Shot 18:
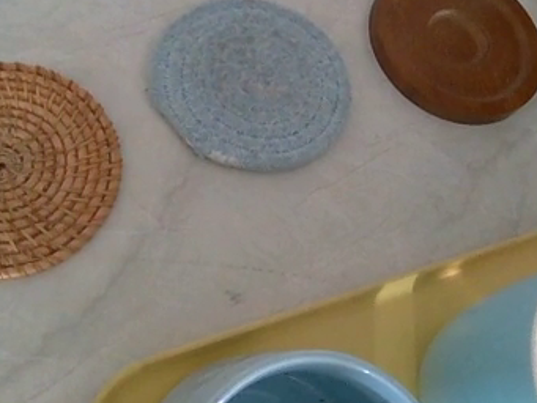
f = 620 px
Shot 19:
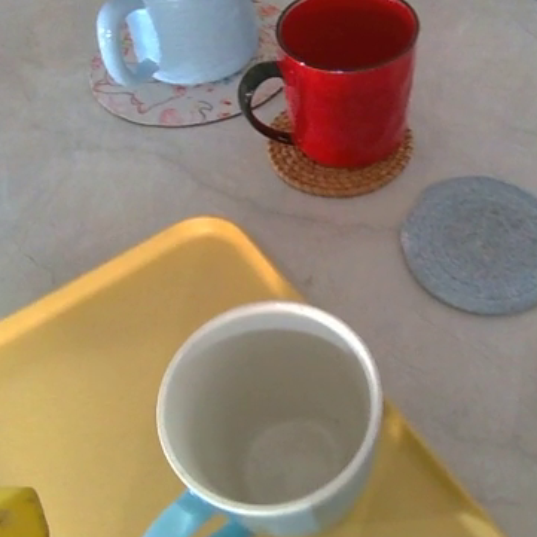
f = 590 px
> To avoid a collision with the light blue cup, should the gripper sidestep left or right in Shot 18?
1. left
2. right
1
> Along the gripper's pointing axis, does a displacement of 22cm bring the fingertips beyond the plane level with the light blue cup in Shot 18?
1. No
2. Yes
2
